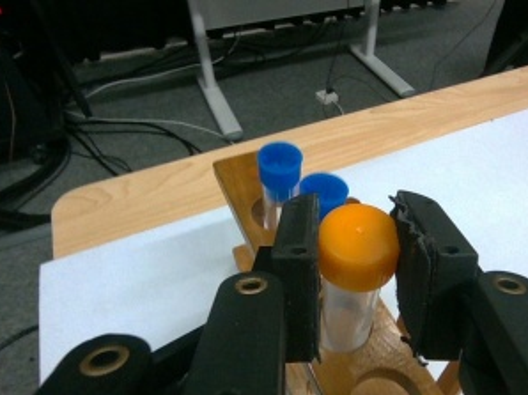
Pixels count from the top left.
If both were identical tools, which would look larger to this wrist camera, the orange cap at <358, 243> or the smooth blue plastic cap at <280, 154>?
the orange cap
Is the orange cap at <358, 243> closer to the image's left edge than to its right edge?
no
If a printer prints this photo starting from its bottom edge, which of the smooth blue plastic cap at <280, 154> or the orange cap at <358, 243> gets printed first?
the orange cap
